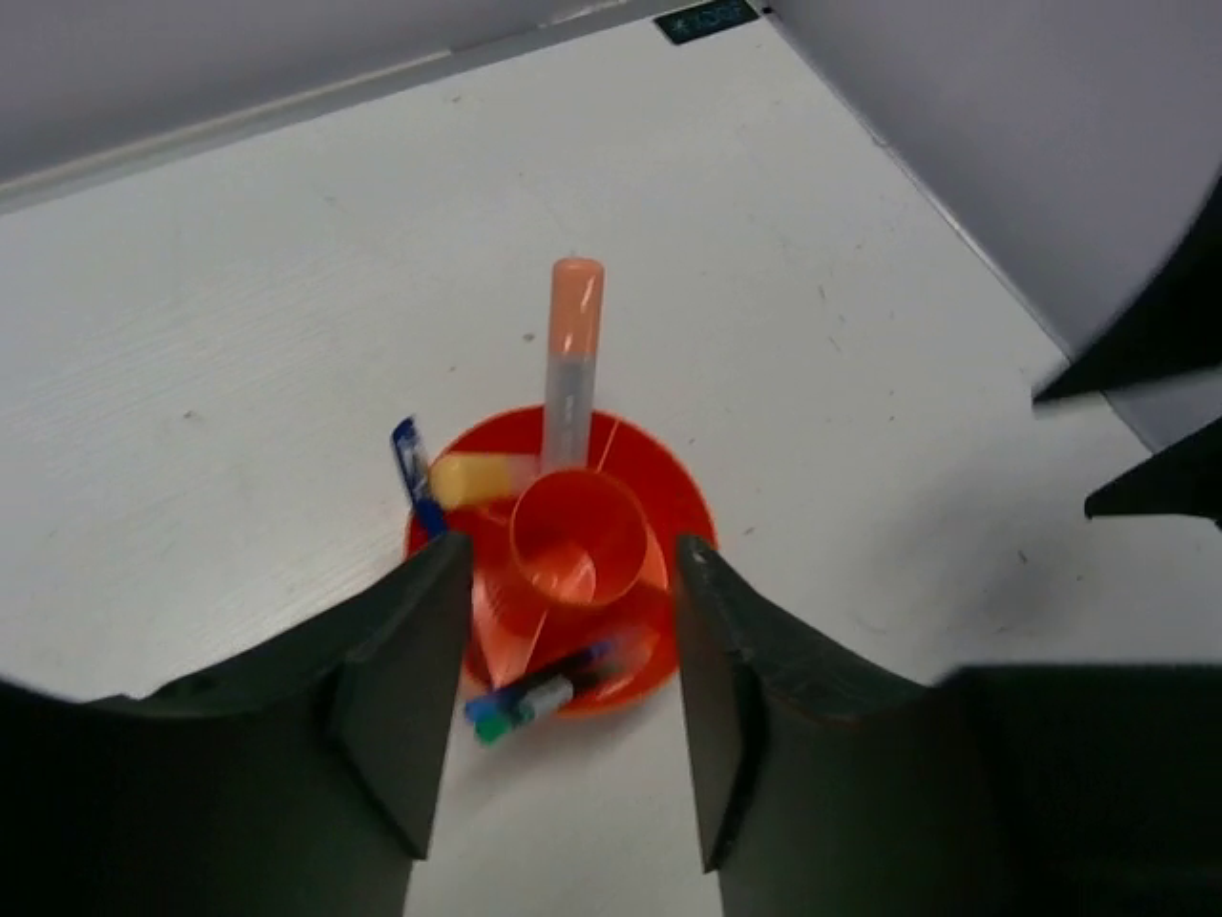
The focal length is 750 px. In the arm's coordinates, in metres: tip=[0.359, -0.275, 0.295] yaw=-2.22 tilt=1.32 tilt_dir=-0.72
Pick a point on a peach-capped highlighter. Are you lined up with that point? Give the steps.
Peach-capped highlighter: at (575, 276)
Going straight down, the gripper lands at: (445, 706)
Gap right in the image ≈ 0.029 m
Gap up in the image ≈ 0.167 m
Image right, in the arm's axes = (cos(yaw), sin(yaw)) = (cos(-2.22), sin(-2.22)) = (-0.605, -0.797)
Image up, in the arm's axes = (-sin(yaw), cos(yaw)) = (0.797, -0.605)
Move = gap right × image right + gap up × image up = 0.029 × (-0.605, -0.797) + 0.167 × (0.797, -0.605) = (0.116, -0.124) m
Target = tip + move = (0.359, -0.275) + (0.116, -0.124) = (0.475, -0.399) m
Length of the move = √(0.116² + (-0.124)²) = 0.170 m
Lined up (within 0.02 m)? 0.170 ≥ 0.02, so no
